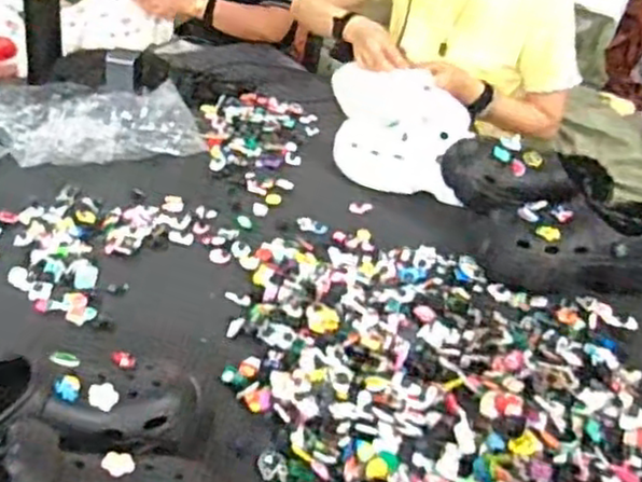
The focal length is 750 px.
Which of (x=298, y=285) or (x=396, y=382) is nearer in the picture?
(x=396, y=382)

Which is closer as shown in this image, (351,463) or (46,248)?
(351,463)

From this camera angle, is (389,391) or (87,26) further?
(87,26)

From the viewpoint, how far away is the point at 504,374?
81.0 centimetres

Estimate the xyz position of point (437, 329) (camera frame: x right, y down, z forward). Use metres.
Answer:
(0.129, 0.097, 0.849)

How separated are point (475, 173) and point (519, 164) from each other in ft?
0.200

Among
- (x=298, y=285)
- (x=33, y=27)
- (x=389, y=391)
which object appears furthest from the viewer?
(x=33, y=27)

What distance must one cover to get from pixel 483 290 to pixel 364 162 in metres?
0.288

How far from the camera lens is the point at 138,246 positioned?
3.161 feet

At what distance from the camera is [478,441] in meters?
0.745

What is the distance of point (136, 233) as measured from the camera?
981 millimetres

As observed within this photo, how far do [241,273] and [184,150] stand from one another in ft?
0.916

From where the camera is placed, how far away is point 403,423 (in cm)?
76.4

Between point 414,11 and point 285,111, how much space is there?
0.321m

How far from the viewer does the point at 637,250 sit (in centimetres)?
100.2

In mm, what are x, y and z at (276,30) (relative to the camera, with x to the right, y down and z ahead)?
(-110, -519, 1809)

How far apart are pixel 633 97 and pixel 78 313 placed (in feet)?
7.929

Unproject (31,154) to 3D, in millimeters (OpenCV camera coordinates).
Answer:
(-443, -131, 1115)

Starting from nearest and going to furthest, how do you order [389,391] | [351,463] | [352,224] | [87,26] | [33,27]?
1. [351,463]
2. [389,391]
3. [352,224]
4. [33,27]
5. [87,26]

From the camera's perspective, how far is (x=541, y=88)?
4.449 ft

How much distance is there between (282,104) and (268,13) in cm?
52.5

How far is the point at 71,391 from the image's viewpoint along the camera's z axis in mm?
623

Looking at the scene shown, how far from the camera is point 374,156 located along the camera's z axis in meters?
1.145
